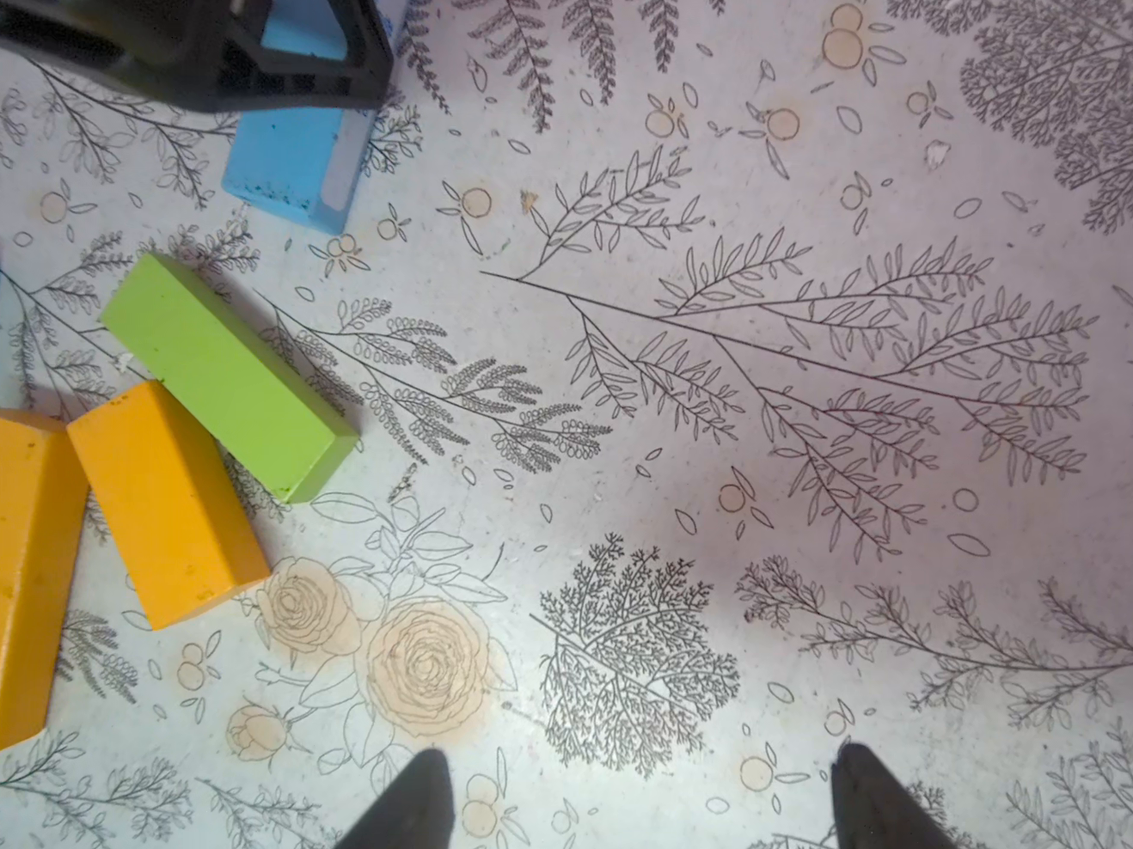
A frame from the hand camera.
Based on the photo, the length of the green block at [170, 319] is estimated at 8 cm.
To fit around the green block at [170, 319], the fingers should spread 3 cm.
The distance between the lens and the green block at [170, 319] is 16 cm.
